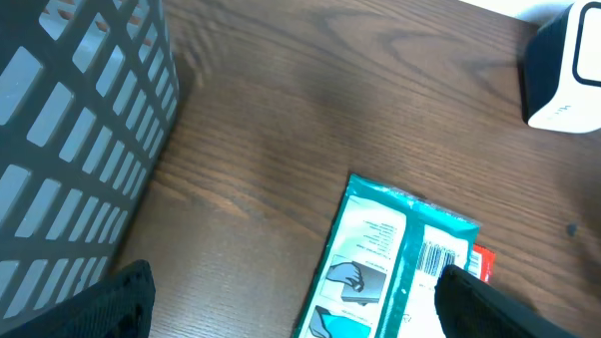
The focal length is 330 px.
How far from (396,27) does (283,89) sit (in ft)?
0.559

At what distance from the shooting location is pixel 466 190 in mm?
348

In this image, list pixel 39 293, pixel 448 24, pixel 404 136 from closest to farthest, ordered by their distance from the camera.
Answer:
pixel 39 293 → pixel 404 136 → pixel 448 24

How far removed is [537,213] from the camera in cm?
35.1

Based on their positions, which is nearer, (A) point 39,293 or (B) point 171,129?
(A) point 39,293

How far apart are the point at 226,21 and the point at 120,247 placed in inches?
10.46

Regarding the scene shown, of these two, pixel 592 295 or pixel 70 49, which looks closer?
pixel 70 49

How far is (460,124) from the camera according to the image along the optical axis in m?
0.371

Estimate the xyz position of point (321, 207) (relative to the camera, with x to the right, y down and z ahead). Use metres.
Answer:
(0.021, 0.039, 0.323)

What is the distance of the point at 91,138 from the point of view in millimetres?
162

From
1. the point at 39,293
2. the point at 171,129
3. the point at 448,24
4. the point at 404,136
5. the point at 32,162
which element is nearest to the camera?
the point at 32,162

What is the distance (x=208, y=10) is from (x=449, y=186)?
0.336 m

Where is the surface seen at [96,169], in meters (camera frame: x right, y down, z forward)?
(-0.112, 0.001, 0.177)

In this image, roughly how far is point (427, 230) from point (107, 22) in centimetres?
29.8

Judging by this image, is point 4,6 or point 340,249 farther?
point 340,249

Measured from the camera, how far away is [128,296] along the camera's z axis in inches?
3.18

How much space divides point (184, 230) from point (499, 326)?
278 mm

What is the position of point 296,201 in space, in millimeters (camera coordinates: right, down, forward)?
(-4, 33, 321)

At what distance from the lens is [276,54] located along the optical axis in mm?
367

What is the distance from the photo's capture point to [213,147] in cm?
32.7

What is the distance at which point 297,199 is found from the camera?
322 mm

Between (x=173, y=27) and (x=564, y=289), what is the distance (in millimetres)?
502

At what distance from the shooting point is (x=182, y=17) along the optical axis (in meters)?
0.365
